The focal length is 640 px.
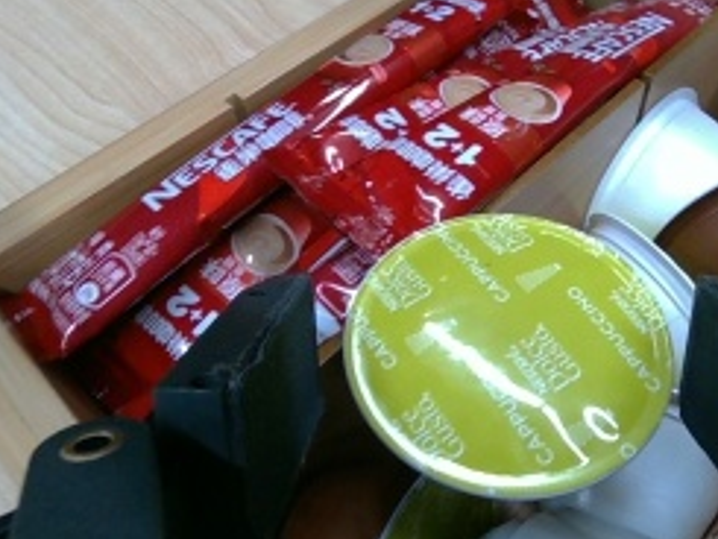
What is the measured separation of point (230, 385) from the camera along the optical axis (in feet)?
0.219

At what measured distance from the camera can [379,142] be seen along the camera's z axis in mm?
138

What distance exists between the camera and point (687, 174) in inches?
5.67

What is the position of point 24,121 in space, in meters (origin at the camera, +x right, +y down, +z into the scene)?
(-0.138, -0.061, 0.291)

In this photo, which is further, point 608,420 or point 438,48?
point 438,48

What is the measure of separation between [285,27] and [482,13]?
164mm

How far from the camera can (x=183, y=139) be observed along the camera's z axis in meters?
0.153

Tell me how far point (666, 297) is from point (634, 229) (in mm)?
20

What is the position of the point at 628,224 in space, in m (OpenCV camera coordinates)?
(0.064, -0.011, 0.145)

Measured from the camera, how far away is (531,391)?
8.1cm

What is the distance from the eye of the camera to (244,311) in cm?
8.4

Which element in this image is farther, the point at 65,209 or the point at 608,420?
the point at 65,209

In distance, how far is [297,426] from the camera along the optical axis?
82mm

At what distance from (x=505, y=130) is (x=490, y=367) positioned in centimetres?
6.6

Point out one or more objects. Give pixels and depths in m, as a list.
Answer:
- green-lidded capsule [508, 352]: 0.085 m
- red sachets [414, 109]: 0.147 m

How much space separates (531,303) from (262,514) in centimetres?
4.6

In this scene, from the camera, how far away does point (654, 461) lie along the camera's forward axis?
0.113 metres

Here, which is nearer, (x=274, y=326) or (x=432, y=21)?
(x=274, y=326)
